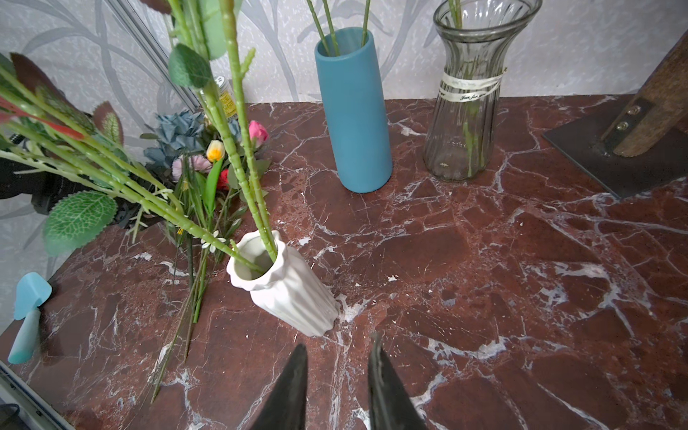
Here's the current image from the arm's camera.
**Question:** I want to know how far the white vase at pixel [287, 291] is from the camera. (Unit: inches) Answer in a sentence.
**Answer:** The white vase at pixel [287, 291] is at a depth of 8.4 inches.

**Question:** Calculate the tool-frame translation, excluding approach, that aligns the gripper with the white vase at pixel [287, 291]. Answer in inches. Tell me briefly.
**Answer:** It's 1.7 inches to the left and 2.4 inches down.

